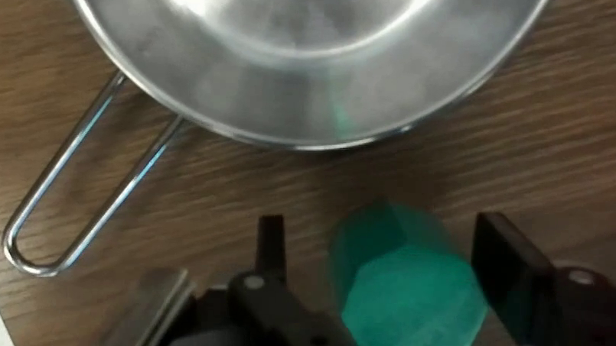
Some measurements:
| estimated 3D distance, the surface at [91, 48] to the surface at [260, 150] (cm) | 6.1 |
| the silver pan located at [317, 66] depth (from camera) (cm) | 17.1 |
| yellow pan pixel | no yellow pan visible |
